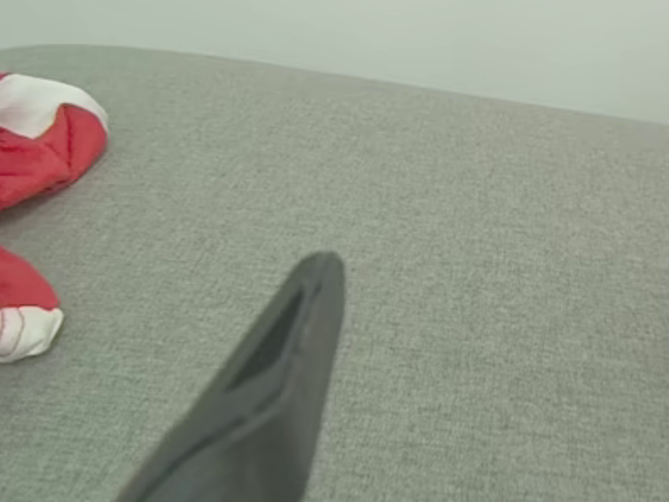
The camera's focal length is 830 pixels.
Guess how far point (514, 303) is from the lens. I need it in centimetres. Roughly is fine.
29

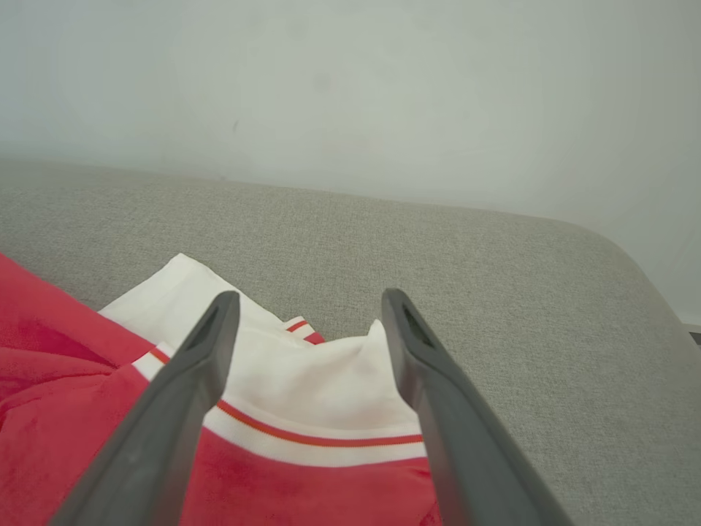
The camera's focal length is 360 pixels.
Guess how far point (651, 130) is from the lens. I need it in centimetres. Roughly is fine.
50

